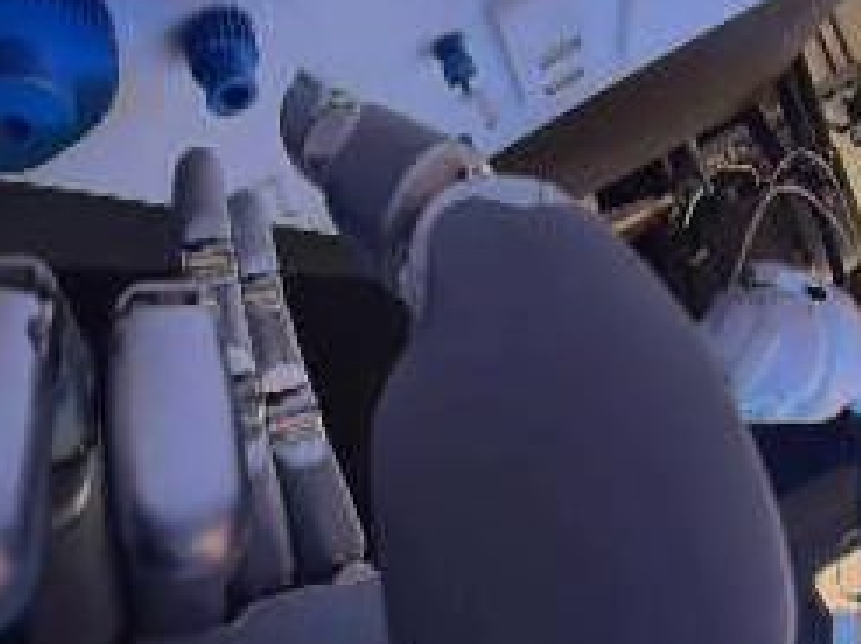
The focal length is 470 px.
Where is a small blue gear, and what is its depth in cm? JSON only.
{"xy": [218, 43], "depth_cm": 12.8}
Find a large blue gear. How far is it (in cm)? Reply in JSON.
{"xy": [5, 54], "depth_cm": 8.6}
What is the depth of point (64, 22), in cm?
9.3
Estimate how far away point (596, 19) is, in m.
0.202
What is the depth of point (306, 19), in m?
0.148
